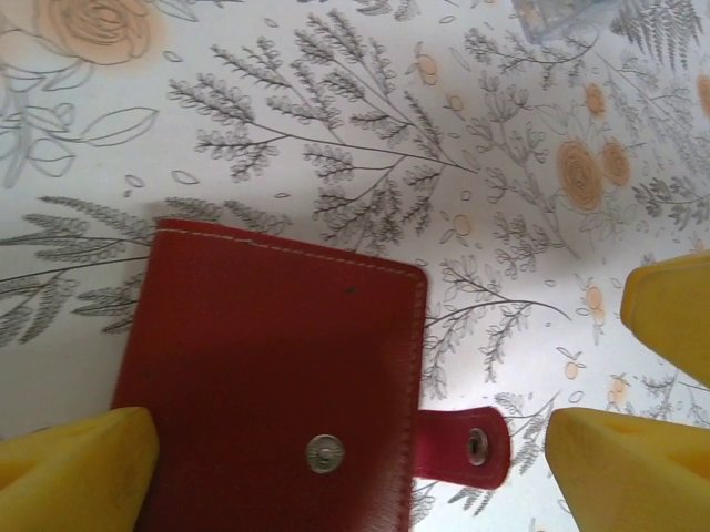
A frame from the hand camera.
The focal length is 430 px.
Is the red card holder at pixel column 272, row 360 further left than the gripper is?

yes

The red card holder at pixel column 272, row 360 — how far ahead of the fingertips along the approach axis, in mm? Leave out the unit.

15

